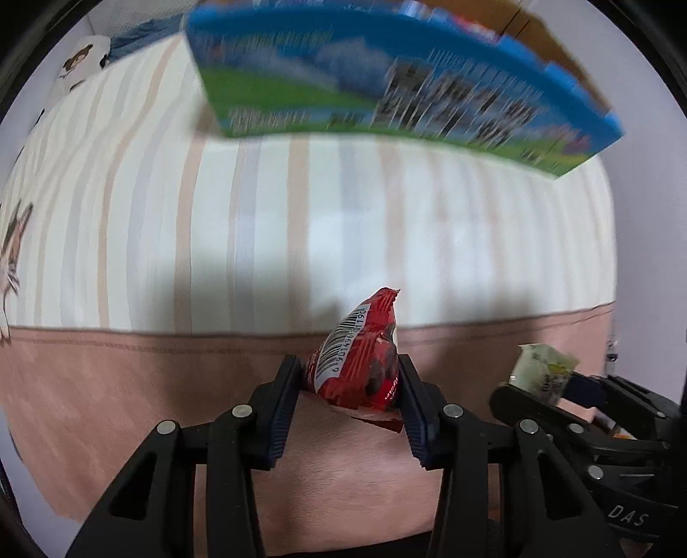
(1) Give me the range from the camera to point (196, 170). Use centimetres. Roughly is fine. Leave out the unit.
Solution: 17
(2) what is distance between point (150, 338) and point (364, 154)
Use centimetres. Roughly is fine. Leave out the unit.
Solution: 22
(3) Find the distance between point (205, 235) and the camera. Use centimetres. Roughly is fine. Leave out the unit.
Solution: 17
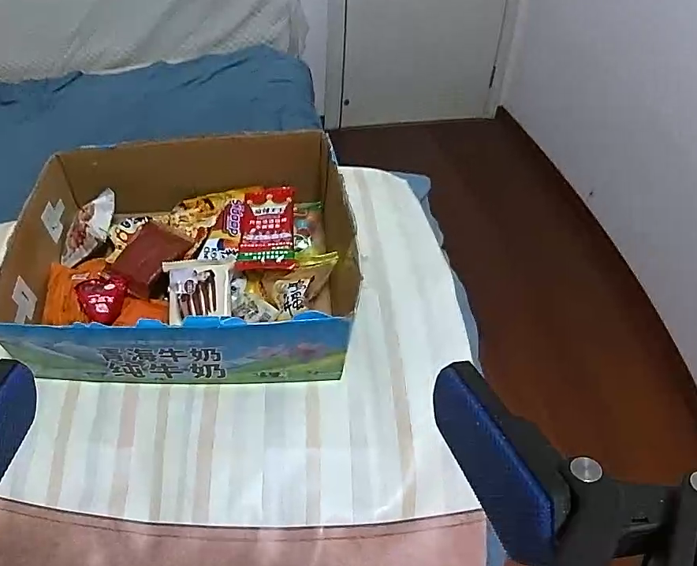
(4) Give me the range from the camera to point (252, 521). Use centimetres. Roughly is fine. Leave out the unit.
Solution: 35
(5) what is distance between point (219, 540) and point (252, 521)
Use centimetres. Roughly is fine. Leave out the unit.
Solution: 3
(6) Find the distance between point (312, 224) and the camera. Use centimetres. Roughly is fine. Leave out the unit.
Solution: 50
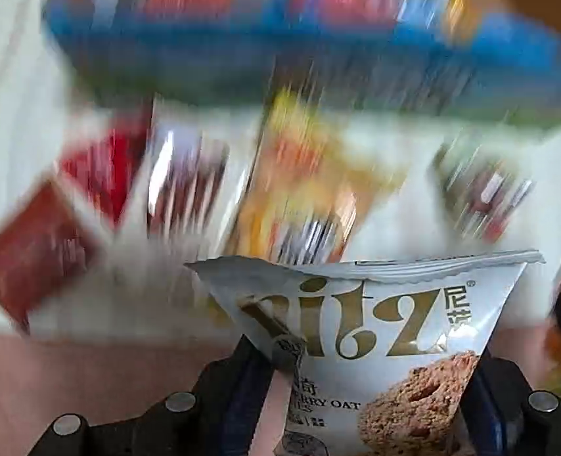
(7) Give me the range from the camera to point (302, 207). Use centimetres. Roughly is fine. Leave out the unit.
Solution: 23
(8) what is distance between point (504, 134) and point (531, 420)
Use centimetres. Roughly is fine. Leave out the unit.
Solution: 26
(9) Find the distance between point (264, 449) and the camera. Use centimetres. Roughly is fine. Leave out the unit.
Solution: 23
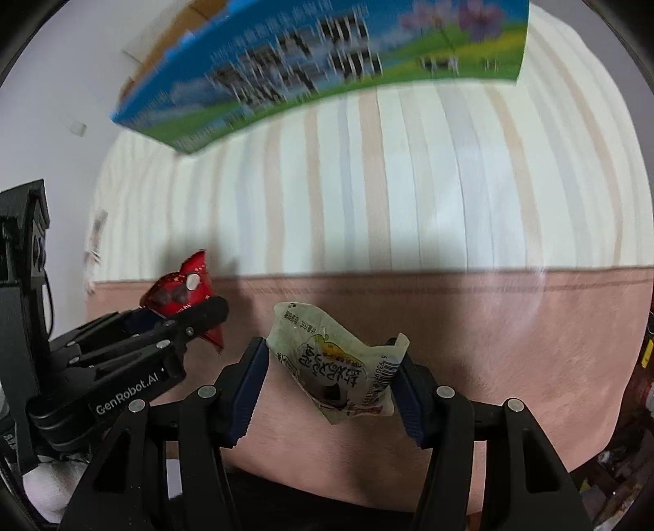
(10) Give me the range from the camera to point (198, 381). Use centimetres. Roughly is fine. Leave out the unit.
Solution: 23
(11) what is distance between point (338, 63) and point (198, 381)
Use centimetres. Roughly is fine. Leave out the unit.
Solution: 32
(12) Find the distance between point (402, 268) and the camera. Use centimetres. Roughly is fine. Leave out the unit.
Solution: 17
